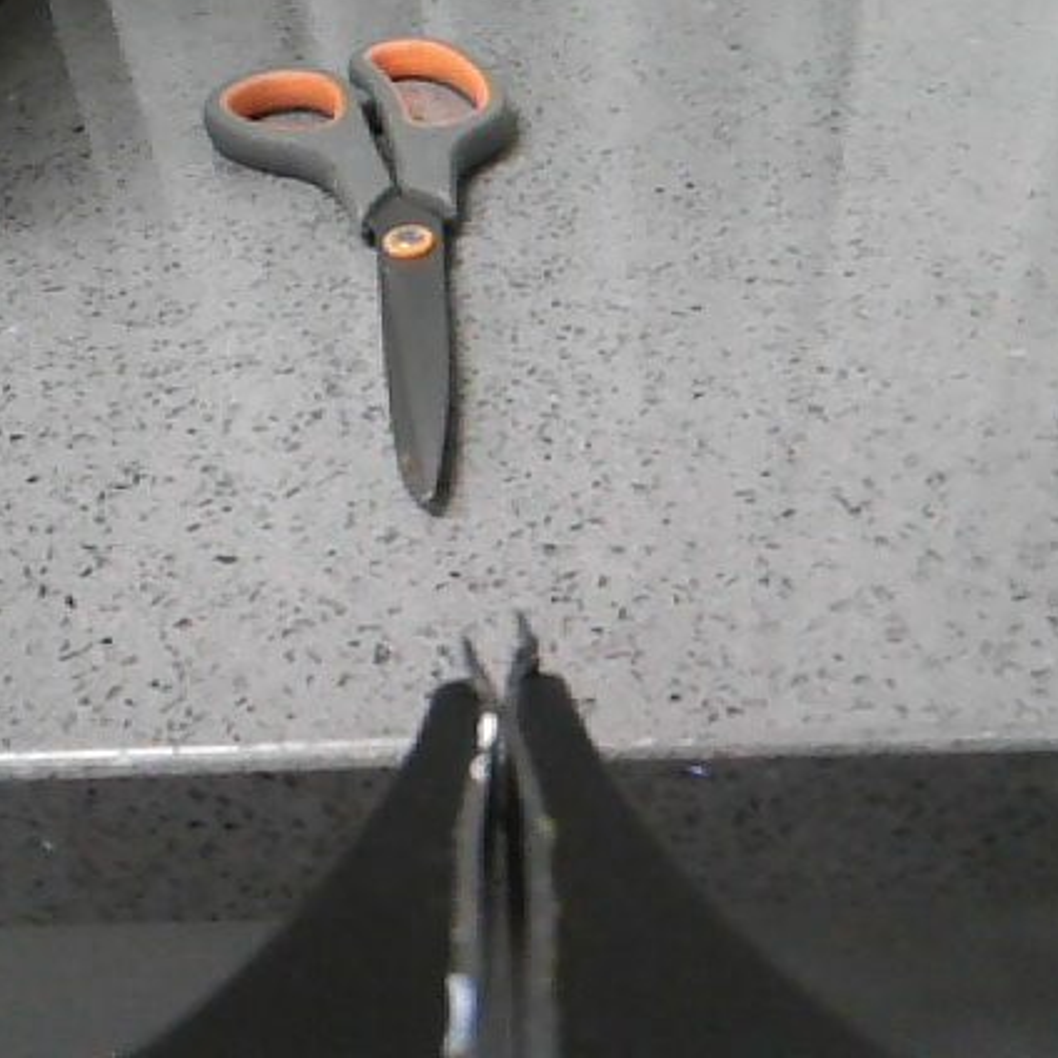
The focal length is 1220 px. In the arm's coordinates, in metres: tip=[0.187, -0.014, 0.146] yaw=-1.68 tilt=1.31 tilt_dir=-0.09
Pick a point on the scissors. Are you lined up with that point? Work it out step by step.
Scissors: at (388, 135)
Going straight down, the gripper lands at: (533, 991)
Gap right in the picture ~ -0.027 m
Gap up in the picture ~ 0.219 m
Picture right, in the arm's axes = (cos(yaw), sin(yaw)) = (cos(-1.68), sin(-1.68)) = (-0.109, -0.994)
Picture up, in the arm's axes = (-sin(yaw), cos(yaw)) = (0.994, -0.109)
Move = gap right * picture right + gap up * picture up = -0.027 * (-0.109, -0.994) + 0.219 * (0.994, -0.109) = (0.221, 0.003) m
Goal = tip + move = (0.187, -0.014) + (0.221, 0.003) = (0.408, -0.011) m
Distance to move = sqrt(0.221**2 + 0.003**2) = 0.221 m
Lined up (within 0.02 m)? 0.221 >= 0.02, so no
